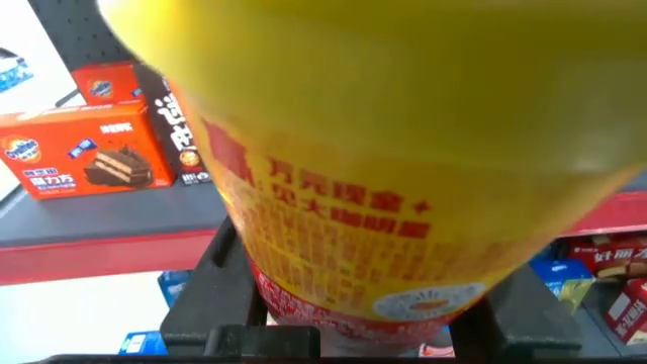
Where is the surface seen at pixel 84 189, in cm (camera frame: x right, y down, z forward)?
(-28.7, 0.6, 39.4)

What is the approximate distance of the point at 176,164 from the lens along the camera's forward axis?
14.92 inches

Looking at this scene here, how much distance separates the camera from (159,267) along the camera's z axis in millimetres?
350

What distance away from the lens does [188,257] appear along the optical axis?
0.35 metres

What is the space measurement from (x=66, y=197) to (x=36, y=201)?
3.2 centimetres

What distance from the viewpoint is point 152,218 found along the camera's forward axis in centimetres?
35.6

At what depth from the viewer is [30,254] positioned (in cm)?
33.2

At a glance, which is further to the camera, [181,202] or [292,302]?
[181,202]

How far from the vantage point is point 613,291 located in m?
0.68

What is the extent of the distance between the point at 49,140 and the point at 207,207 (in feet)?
0.60

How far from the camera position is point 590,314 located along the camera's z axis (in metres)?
0.66

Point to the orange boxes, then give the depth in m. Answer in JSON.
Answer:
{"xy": [86, 161], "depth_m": 0.373}

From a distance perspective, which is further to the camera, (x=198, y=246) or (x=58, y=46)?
(x=58, y=46)

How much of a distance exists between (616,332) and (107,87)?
987 mm

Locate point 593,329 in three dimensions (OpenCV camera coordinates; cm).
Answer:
(52.2, 28.0, 64.0)

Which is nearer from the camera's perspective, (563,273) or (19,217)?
(19,217)

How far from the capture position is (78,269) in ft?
1.12

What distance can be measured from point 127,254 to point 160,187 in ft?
0.29

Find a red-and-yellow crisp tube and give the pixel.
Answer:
(374, 152)
